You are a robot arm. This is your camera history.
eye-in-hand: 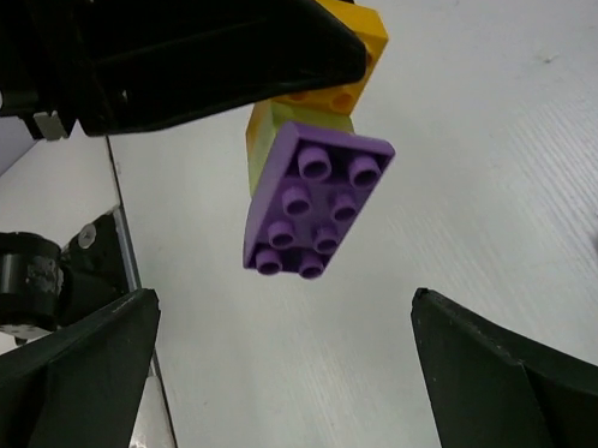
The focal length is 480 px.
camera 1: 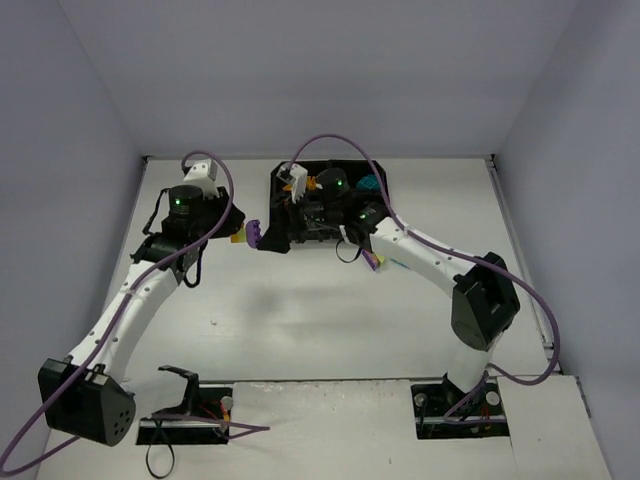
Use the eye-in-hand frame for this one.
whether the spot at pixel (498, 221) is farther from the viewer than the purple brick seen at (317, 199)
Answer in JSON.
{"estimate": true}
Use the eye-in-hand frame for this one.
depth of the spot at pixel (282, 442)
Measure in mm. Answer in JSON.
{"estimate_mm": 364}
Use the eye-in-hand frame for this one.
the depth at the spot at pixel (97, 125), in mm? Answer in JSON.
{"estimate_mm": 132}
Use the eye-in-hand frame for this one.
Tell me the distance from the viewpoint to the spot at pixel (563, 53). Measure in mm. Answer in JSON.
{"estimate_mm": 346}
